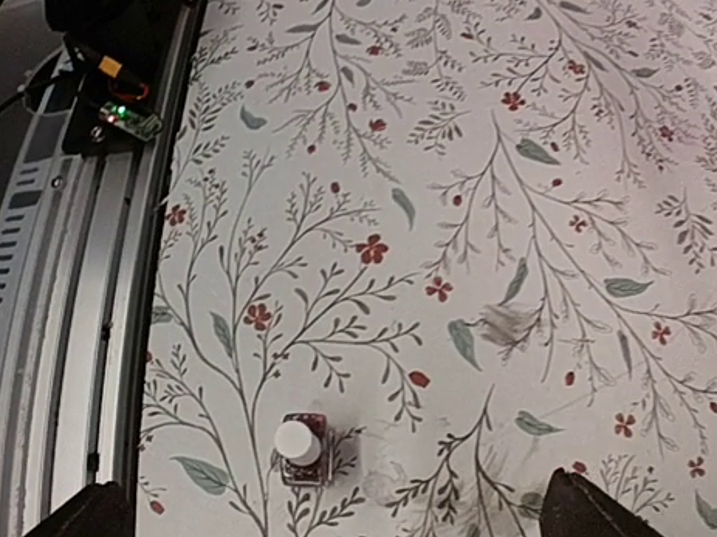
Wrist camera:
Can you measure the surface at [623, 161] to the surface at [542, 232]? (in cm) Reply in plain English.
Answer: It comes to 9.4 centimeters.
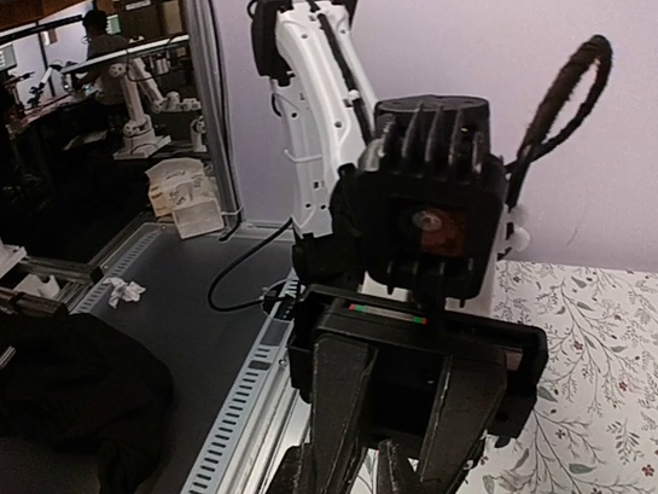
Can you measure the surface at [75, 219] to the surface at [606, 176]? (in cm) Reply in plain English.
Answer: It comes to 313.4 centimeters.
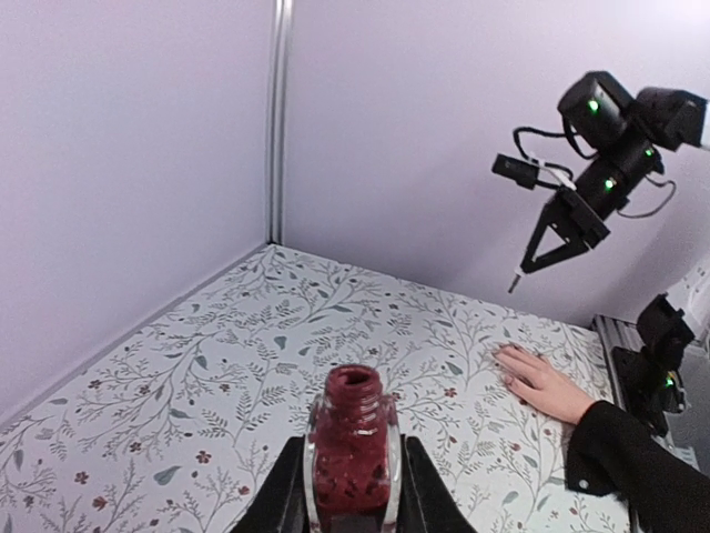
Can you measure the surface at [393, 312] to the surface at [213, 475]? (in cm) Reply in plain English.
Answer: It comes to 39.0 centimeters.
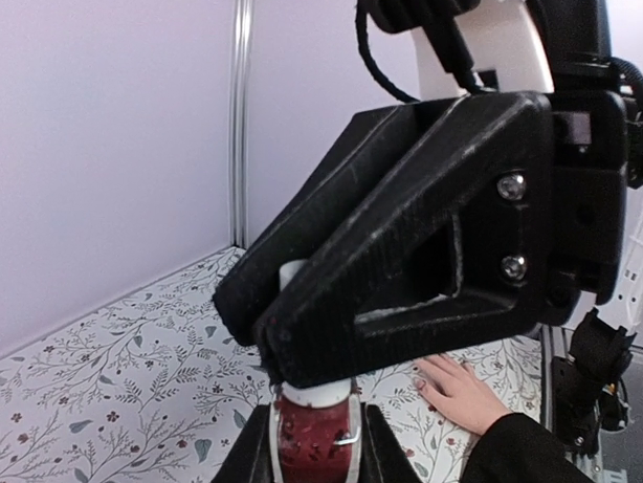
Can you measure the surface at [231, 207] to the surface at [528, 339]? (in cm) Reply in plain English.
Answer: It comes to 71.3 centimeters.
